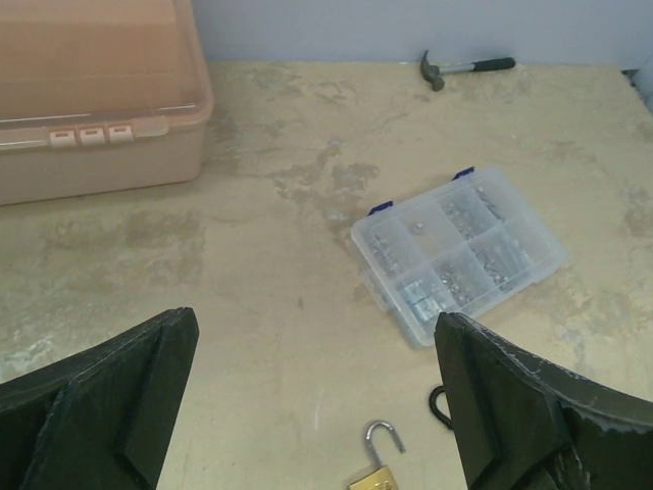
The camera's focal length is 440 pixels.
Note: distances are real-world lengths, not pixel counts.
### Quick check: how far is the point at <214, 230> from the point at <19, 241>? Tell me briefly.
6.7 inches or so.

### The point at <265, 430> is how far from the camera? Tell me briefly.
14.2 inches.

### Find the distance between the point at <535, 467> and the point at <153, 385>. Tell me briefly.
3.5 inches or so.

### I'm wondering how far the point at <239, 417> is from the point at <441, 145>. Tell me briefly.
About 15.7 inches apart.

### Please tell me the depth of the point at <214, 230> as seen from the camera. Answer in a sentence.
The depth is 17.3 inches.

### If I'm looking through this camera, how far away is the point at <19, 241>? Tell me briefly.
15.6 inches from the camera.

### please estimate depth for the point at <153, 385>
Tell me briefly.
Approximately 4.5 inches.

